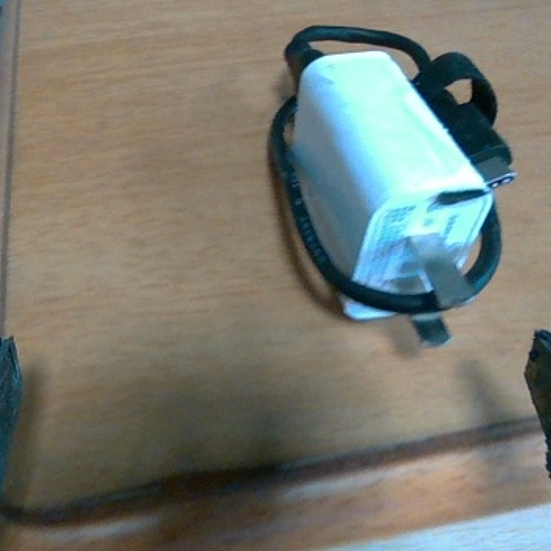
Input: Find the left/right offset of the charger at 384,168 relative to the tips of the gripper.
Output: 2.4 cm to the right
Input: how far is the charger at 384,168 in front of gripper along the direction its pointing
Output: ~2.5 cm
